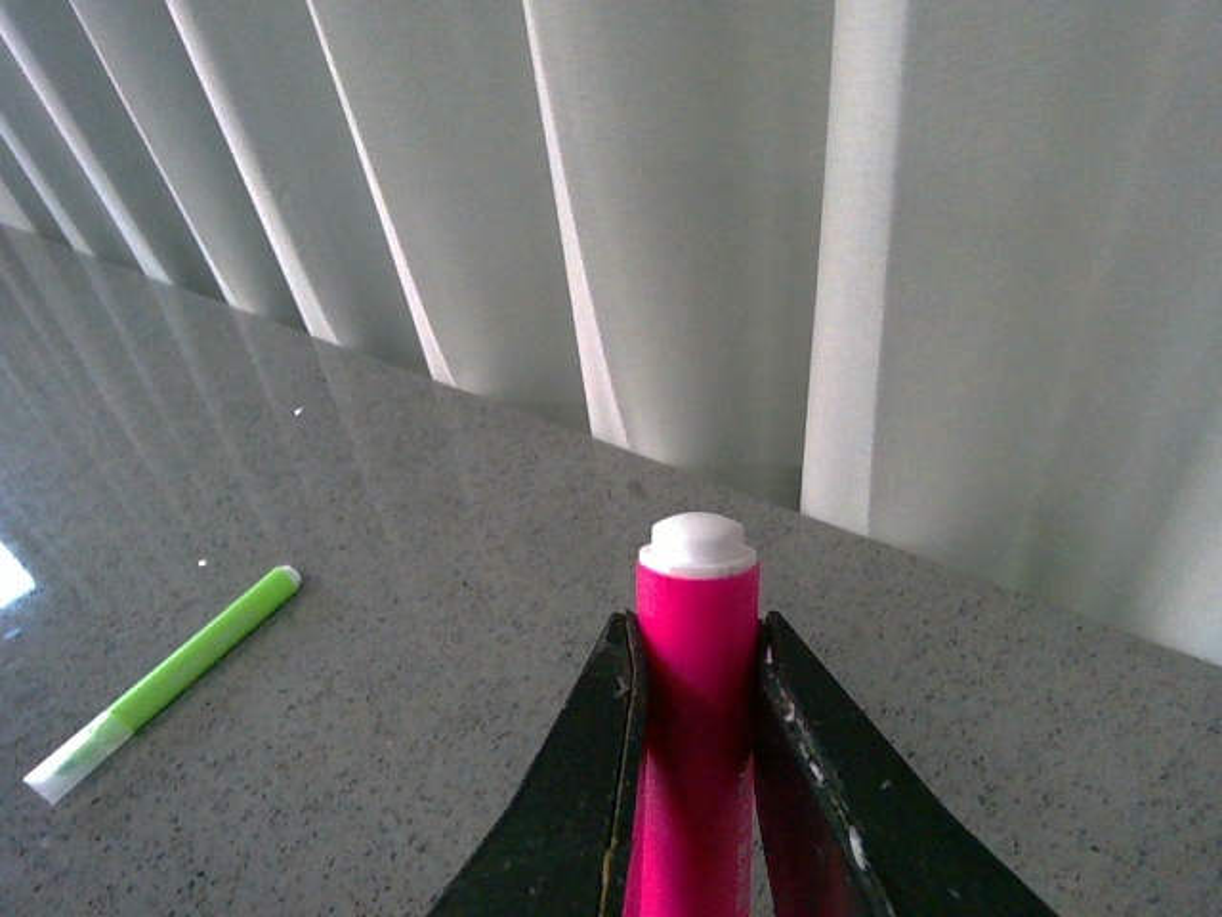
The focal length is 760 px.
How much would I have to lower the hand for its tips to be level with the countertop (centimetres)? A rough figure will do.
I'd estimate 19 cm.

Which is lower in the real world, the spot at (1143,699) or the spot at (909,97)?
The spot at (1143,699) is lower.

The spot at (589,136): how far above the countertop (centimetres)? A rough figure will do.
It's 18 cm up.

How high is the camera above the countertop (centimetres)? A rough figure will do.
The camera is at 27 cm.

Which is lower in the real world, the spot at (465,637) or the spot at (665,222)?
The spot at (465,637) is lower.

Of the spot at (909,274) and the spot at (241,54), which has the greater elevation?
The spot at (241,54) is higher.

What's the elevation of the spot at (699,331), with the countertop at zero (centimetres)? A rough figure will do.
Its height is 7 cm.

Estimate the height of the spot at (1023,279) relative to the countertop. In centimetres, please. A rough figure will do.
Its height is 13 cm.

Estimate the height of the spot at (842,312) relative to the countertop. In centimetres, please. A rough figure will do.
It's 12 cm up.

